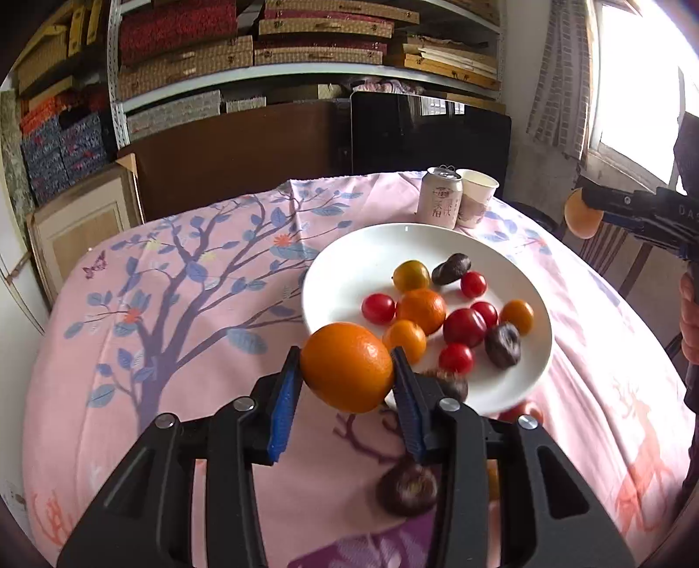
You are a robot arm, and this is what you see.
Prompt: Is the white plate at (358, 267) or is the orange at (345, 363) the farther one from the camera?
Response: the white plate

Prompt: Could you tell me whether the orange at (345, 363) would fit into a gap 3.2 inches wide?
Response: yes

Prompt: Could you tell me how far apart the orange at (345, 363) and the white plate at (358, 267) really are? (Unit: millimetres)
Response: around 212 millimetres

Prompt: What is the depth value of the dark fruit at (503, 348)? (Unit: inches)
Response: around 7.7 inches

